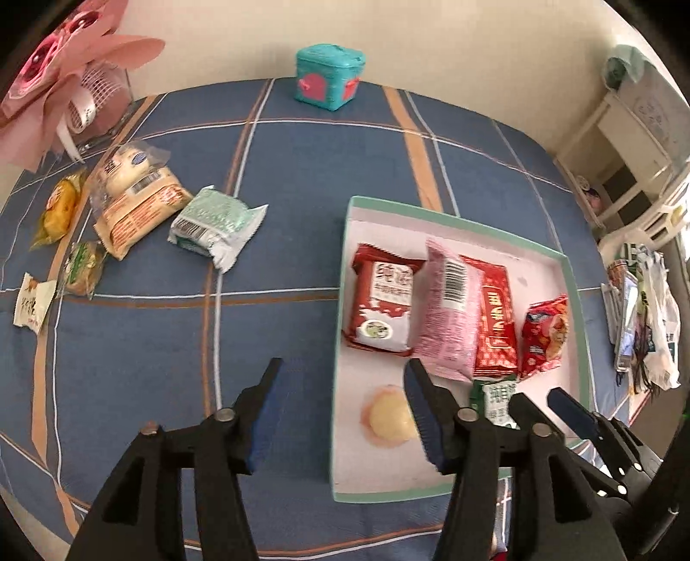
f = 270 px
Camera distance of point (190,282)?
It's roughly 194 mm from the lens.
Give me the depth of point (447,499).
I'd estimate 162 mm.
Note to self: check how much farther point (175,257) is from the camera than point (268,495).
The gap is 51 mm.
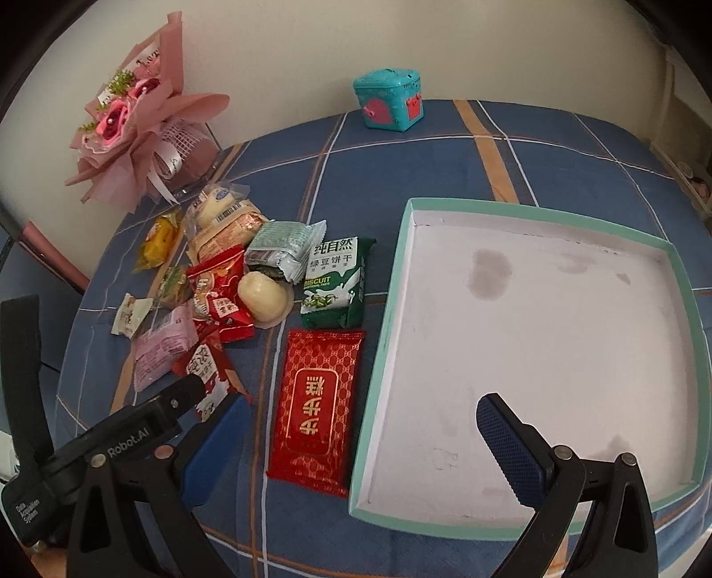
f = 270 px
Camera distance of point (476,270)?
It's roughly 200 mm from the lens.
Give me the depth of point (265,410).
I'd estimate 192 mm.
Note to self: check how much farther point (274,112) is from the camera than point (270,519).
The gap is 251 mm.
